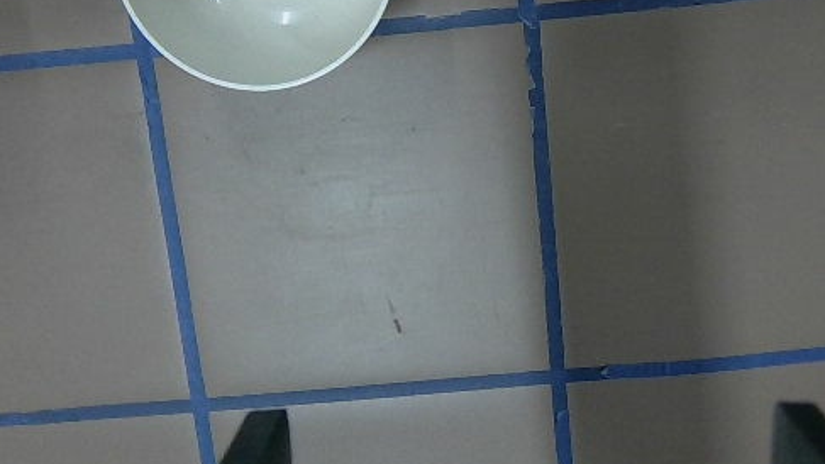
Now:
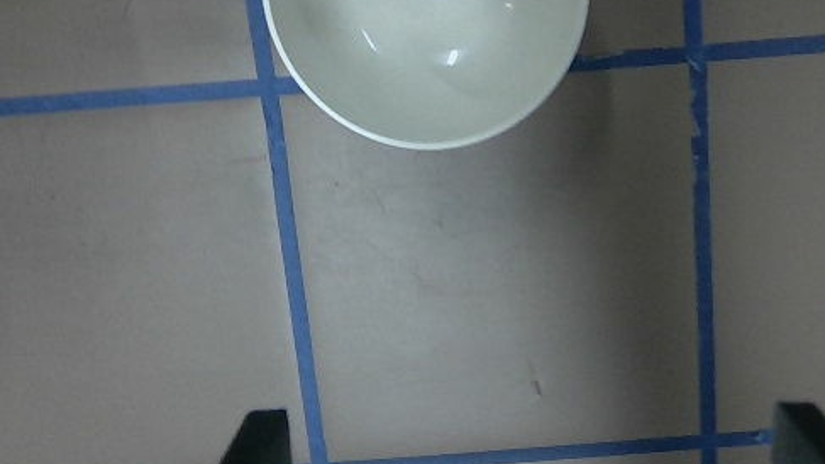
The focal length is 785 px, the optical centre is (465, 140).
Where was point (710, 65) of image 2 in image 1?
[542, 23]
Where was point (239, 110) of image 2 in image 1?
[118, 72]
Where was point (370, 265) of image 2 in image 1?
[239, 212]
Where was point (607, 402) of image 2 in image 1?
[462, 339]
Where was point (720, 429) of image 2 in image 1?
[568, 365]
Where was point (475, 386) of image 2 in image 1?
[340, 326]
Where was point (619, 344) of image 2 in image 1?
[470, 284]
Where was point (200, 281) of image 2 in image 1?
[87, 229]
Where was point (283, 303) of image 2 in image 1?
[162, 249]
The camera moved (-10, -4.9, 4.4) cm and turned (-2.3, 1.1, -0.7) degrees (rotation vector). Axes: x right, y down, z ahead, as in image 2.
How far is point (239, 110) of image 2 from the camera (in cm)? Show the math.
Same point in image 1: (118, 72)
Lens distortion: small
With the camera's turn undone = (118, 72) rotated by (2.3, -1.1, 0.7) degrees = (99, 35)
Parallax in x = 99 - 239 = -140 px
Pixels from centre = 99 - 465 = -366 px
Depth = (focal length * move right - pixels from centre * move ahead) / parallax = (785 * (-10) - (-366) * 4.4) / (-140) = (-7850 - (-1610.4)) / (-140) = -6239.6 / (-140) = 44.6 cm
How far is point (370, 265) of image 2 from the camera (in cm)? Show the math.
Same point in image 1: (239, 212)
Lens distortion: small
With the camera's turn undone = (239, 212) rotated by (2.3, -1.1, 0.7) degrees = (223, 178)
Parallax in x = 223 - 370 = -147 px
Pixels from centre = 223 - 465 = -242 px
Depth = (focal length * move right - pixels from centre * move ahead) / parallax = (785 * (-10) - (-242) * 4.4) / (-147) = (-7850 - (-1064.8)) / (-147) = -6785.2 / (-147) = 46.2 cm
